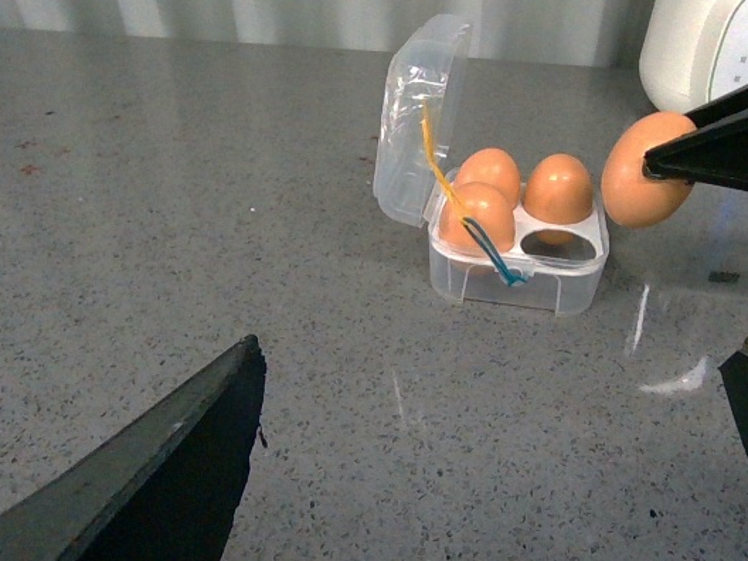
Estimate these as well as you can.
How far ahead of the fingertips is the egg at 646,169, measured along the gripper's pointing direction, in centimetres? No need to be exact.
17 cm
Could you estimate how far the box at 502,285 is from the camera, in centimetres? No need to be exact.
30 cm
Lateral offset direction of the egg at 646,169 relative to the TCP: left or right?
right
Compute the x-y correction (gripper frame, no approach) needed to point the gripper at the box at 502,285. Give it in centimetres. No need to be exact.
right 2 cm, then down 10 cm
